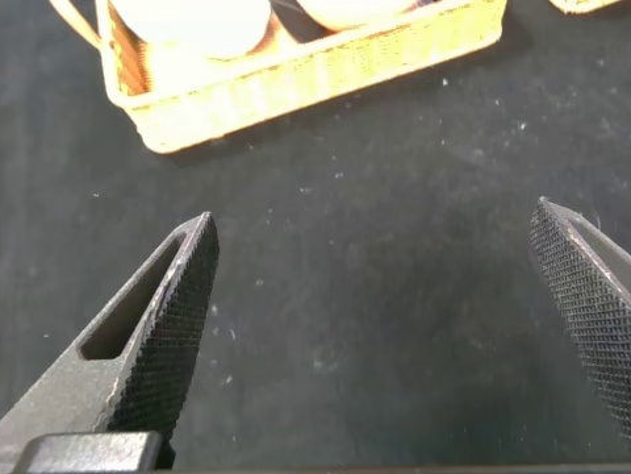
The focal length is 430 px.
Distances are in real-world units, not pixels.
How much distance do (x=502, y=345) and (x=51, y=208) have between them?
0.42 metres

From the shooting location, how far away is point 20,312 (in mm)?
377

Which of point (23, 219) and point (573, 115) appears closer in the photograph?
point (573, 115)

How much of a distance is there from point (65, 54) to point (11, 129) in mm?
126

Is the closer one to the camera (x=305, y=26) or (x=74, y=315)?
(x=74, y=315)

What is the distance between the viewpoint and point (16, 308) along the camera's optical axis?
14.93 inches

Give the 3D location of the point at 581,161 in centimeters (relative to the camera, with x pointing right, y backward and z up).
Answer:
(23.5, -35.9, 6.7)

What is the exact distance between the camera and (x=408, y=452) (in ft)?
0.90

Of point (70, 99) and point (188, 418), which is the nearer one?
point (188, 418)

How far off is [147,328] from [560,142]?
397mm

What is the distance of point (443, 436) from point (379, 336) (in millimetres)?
79

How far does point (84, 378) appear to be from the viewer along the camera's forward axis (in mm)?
75

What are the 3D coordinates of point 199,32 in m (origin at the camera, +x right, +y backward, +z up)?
(-0.119, -0.444, 0.211)

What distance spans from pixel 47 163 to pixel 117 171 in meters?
0.08

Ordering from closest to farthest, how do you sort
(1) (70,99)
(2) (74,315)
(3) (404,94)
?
(2) (74,315) < (3) (404,94) < (1) (70,99)

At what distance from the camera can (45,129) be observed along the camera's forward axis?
0.48 meters

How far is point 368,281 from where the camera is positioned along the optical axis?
336 mm

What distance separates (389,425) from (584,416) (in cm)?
12.8

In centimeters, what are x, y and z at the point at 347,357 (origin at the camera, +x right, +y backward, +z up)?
(2.4, -30.9, -8.8)

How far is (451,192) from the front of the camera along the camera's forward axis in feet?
1.19

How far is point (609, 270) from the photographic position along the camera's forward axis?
87 mm

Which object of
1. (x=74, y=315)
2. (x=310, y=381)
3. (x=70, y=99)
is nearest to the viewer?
(x=310, y=381)

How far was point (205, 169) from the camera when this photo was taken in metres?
0.42
